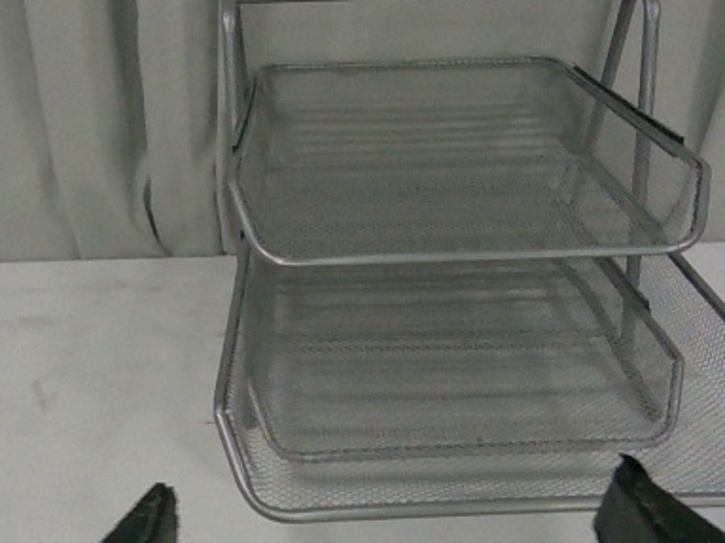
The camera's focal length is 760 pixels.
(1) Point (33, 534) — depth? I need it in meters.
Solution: The distance from the camera to point (33, 534) is 0.435 m.
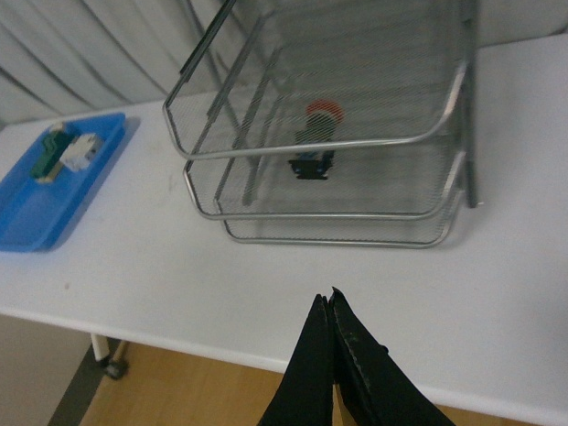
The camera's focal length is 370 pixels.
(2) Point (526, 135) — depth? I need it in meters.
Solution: The distance from the camera to point (526, 135) is 0.409 m.
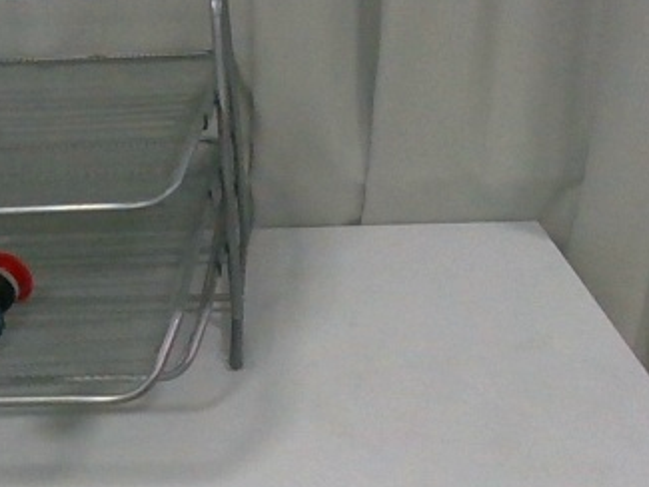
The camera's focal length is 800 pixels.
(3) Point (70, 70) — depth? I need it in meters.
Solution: The distance from the camera to point (70, 70) is 0.772 m.
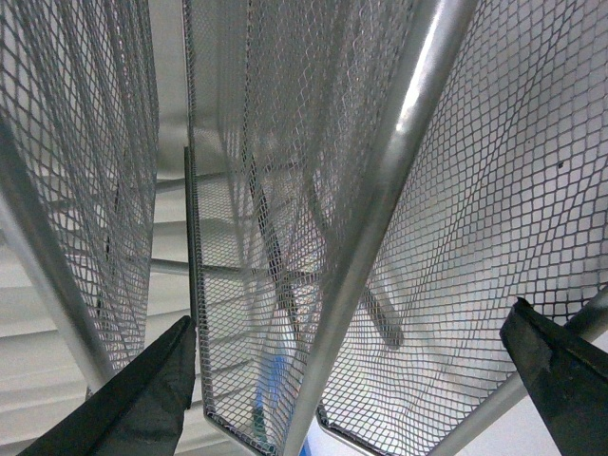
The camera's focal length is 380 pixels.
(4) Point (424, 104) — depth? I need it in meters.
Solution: The distance from the camera to point (424, 104) is 0.069 m.
